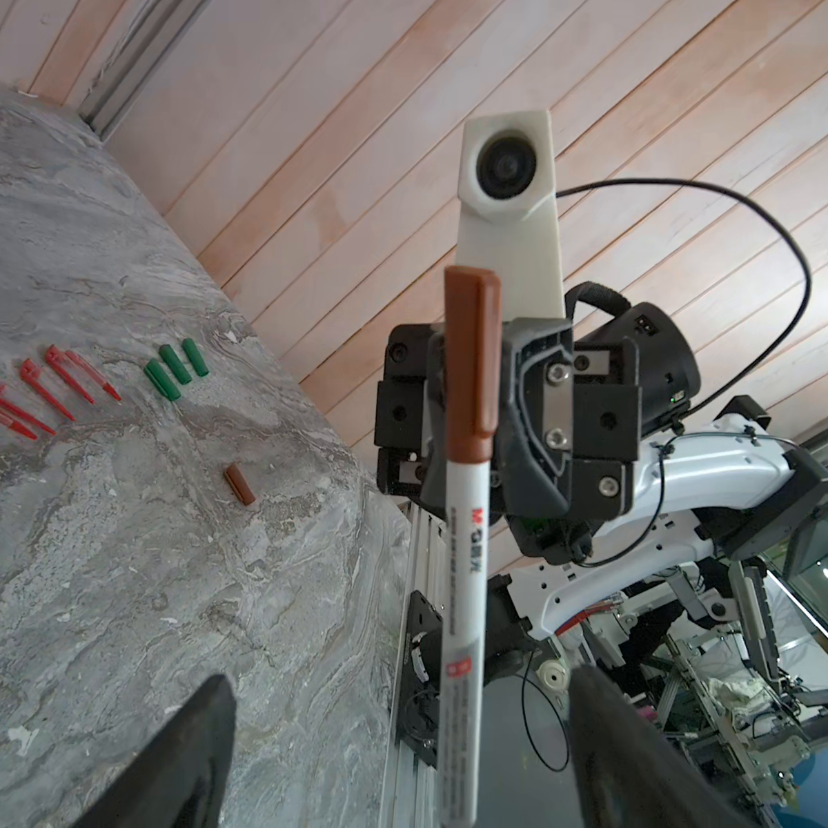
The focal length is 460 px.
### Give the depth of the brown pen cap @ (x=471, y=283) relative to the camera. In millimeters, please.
103 millimeters

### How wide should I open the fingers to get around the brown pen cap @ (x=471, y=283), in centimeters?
1.2 centimeters

